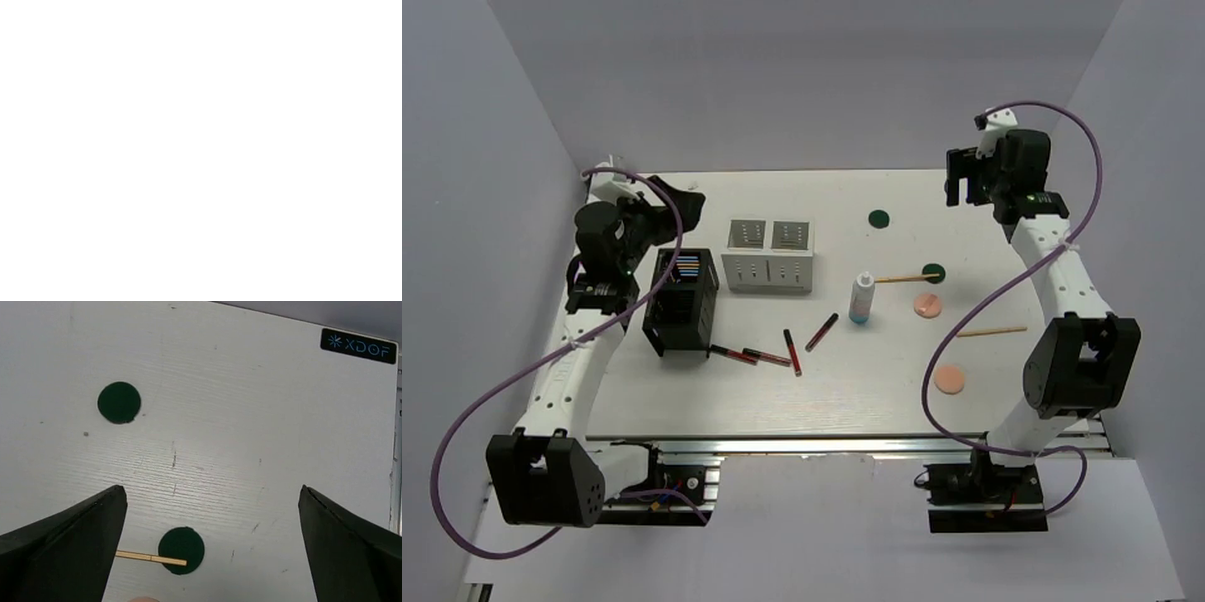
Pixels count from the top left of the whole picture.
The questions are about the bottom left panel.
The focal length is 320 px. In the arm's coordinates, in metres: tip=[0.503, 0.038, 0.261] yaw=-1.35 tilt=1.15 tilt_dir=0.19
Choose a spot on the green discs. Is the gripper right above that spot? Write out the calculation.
Green discs: pixel (119, 403)
Spot straight below the gripper: (203, 525)
Gap right in the image ~ -0.111 m
Gap up in the image ~ 0.147 m
Image right, in the arm's axes = (cos(yaw), sin(yaw)) = (cos(-1.35), sin(-1.35)) = (0.219, -0.976)
Image up, in the arm's axes = (-sin(yaw), cos(yaw)) = (0.976, 0.219)
Move = gap right * image right + gap up * image up = -0.111 * (0.219, -0.976) + 0.147 * (0.976, 0.219) = (0.119, 0.141) m
Target = tip + move = (0.503, 0.038) + (0.119, 0.141) = (0.622, 0.179) m
Distance to move = sqrt(0.119**2 + 0.141**2) = 0.185 m
Lined up (within 0.02 m)? 0.185 >= 0.02, so no
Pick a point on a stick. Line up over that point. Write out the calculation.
Stick: pixel (149, 558)
Spot straight below the gripper: (203, 525)
Gap right in the image ~ -0.060 m
Gap up in the image ~ -0.039 m
Image right, in the arm's axes = (cos(yaw), sin(yaw)) = (cos(-1.35), sin(-1.35)) = (0.219, -0.976)
Image up, in the arm's axes = (-sin(yaw), cos(yaw)) = (0.976, 0.219)
Move = gap right * image right + gap up * image up = -0.060 * (0.219, -0.976) + (-0.039) * (0.976, 0.219) = (-0.051, 0.050) m
Target = tip + move = (0.503, 0.038) + (-0.051, 0.050) = (0.452, 0.088) m
Distance to move = sqrt((-0.051)**2 + 0.050**2) = 0.071 m
Already lined up (within 0.02 m)? 0.071 >= 0.02, so no
